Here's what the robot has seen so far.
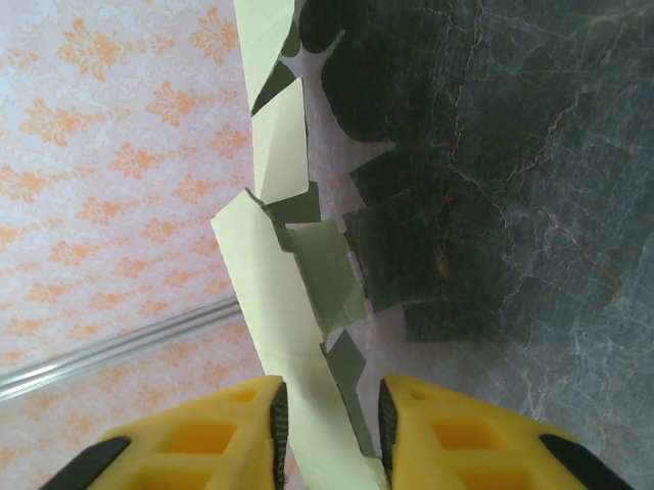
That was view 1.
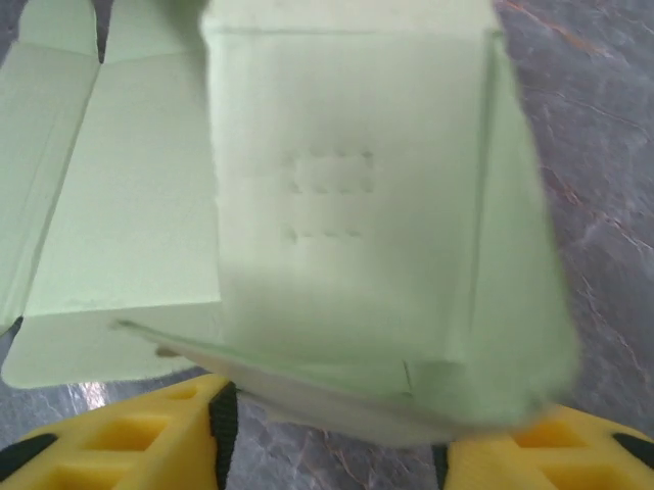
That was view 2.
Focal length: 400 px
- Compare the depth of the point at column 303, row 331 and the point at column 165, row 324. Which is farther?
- the point at column 165, row 324
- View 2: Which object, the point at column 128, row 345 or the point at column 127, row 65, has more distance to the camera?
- the point at column 127, row 65
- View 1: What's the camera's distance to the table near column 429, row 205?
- 0.231 m
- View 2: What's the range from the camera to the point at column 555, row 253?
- 0.185 m
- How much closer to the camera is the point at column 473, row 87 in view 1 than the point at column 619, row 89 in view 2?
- 0.054 m
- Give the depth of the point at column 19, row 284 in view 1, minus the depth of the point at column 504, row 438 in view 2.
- 0.509 m
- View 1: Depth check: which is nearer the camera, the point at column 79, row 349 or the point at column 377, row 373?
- the point at column 377, row 373
